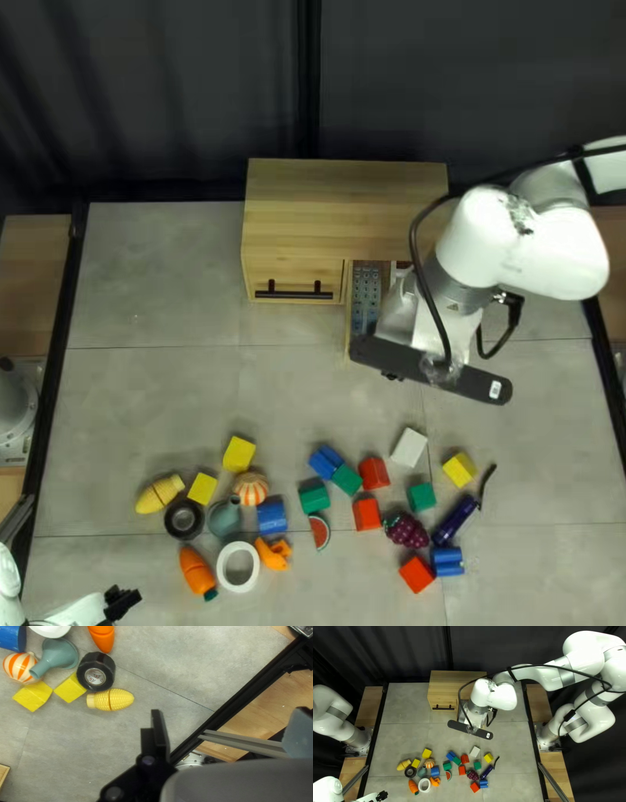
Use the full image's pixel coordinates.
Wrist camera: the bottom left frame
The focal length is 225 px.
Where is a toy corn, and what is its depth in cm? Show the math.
Location: (110, 699)
Edge pixels: (86, 699), (134, 699)
Apparent size = 134 - 86 = 48 px
Real size ≈ 7.9 cm
Distance = focal length * real size / apparent size = 225 * 7.9 / 48 = 37.0 cm
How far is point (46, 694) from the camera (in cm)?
37.7
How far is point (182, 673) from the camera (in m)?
0.362
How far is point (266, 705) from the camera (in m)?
0.397
